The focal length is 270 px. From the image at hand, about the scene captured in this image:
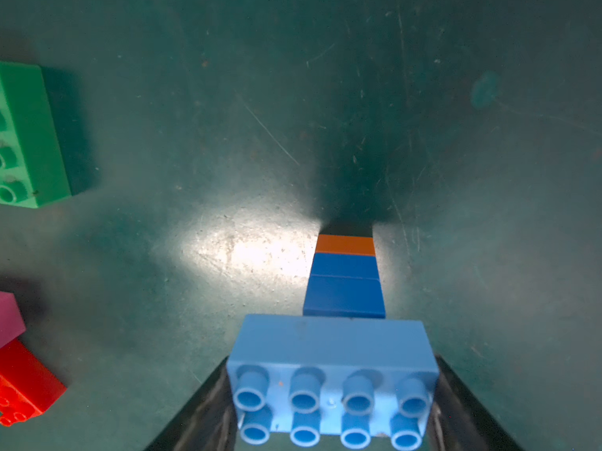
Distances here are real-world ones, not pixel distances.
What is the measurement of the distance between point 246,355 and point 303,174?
9.1 cm

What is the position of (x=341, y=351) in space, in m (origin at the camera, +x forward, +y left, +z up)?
(0.081, -0.013, -0.036)

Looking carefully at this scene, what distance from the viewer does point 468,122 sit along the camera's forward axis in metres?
0.123

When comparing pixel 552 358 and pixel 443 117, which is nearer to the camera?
pixel 443 117

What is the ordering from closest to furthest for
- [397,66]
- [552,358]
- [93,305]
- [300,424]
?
[300,424] < [397,66] < [552,358] < [93,305]

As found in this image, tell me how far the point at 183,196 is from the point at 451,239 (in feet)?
0.514

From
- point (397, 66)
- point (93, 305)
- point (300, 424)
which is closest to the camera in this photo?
point (300, 424)

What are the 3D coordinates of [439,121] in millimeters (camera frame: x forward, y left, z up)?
(125, -69, 48)

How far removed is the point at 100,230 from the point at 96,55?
0.306 feet

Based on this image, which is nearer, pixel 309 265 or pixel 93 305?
pixel 309 265

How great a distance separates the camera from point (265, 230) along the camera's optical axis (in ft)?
0.528

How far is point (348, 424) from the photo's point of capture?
80 millimetres

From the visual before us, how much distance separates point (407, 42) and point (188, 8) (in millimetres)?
102

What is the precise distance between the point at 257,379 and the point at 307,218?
3.50 inches

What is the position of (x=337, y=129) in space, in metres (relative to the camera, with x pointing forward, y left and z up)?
(0.134, -0.020, 0.046)

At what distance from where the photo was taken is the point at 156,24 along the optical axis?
13.1 cm

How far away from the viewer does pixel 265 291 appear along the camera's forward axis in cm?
17.7

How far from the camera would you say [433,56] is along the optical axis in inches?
4.55

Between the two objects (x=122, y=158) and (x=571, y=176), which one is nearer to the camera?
(x=571, y=176)

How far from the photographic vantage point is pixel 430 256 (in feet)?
0.494

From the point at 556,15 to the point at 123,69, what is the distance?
7.99 inches

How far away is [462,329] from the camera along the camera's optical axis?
0.543 feet

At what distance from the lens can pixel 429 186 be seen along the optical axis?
136mm
